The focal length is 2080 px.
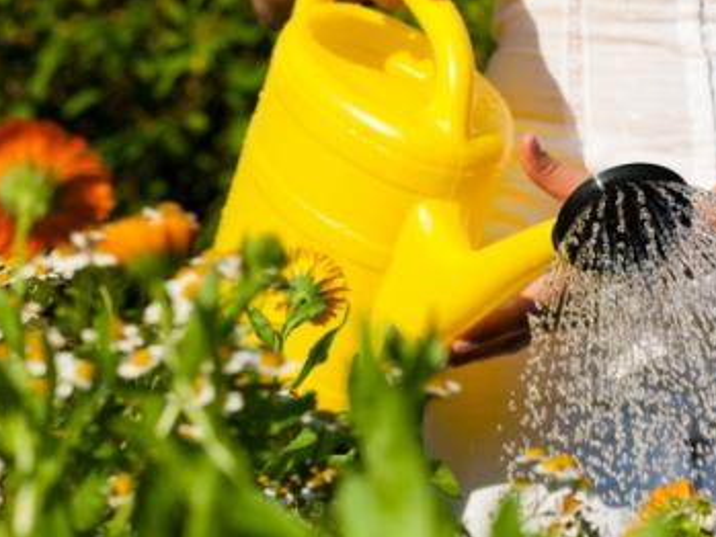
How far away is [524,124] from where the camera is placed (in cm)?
187

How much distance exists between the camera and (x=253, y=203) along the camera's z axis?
1.73m

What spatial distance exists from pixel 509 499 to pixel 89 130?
3980mm

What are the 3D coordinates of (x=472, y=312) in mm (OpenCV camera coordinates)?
(86, 33, 1563)

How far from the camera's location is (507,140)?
1.64 meters

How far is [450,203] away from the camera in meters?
1.58

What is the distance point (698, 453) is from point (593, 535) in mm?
504

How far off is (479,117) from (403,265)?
0.14m

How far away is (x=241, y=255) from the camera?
1080 millimetres

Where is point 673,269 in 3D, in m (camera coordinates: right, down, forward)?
(0.24, 0.00, 1.58)

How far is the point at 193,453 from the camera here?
94cm

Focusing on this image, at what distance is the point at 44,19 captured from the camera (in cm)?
449

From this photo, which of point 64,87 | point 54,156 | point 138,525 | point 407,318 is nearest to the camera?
point 138,525

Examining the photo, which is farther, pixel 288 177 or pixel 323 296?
pixel 288 177

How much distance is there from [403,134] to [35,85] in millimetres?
2878

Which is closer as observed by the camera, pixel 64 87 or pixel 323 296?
pixel 323 296

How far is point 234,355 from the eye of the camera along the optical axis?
101 cm

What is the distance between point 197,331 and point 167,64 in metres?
3.50

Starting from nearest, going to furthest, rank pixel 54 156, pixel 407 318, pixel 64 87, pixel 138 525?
pixel 138 525 → pixel 54 156 → pixel 407 318 → pixel 64 87

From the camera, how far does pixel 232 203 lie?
1799 mm

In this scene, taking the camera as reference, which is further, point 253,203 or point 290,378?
point 253,203

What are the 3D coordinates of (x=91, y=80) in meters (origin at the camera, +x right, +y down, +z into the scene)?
(-0.59, -0.42, 4.63)

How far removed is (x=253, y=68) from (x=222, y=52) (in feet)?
0.50
